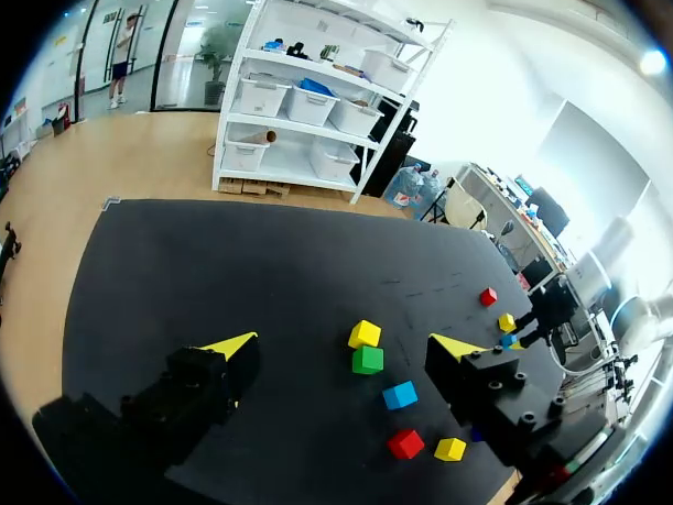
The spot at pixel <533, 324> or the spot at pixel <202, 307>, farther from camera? The spot at pixel <533, 324>.
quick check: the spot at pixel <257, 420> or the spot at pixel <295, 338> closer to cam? The spot at pixel <257, 420>.
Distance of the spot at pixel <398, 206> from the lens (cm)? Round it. 220 cm.
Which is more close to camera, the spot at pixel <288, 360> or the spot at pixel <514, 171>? The spot at pixel <288, 360>.
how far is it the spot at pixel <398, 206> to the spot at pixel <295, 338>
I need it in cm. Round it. 211 cm.
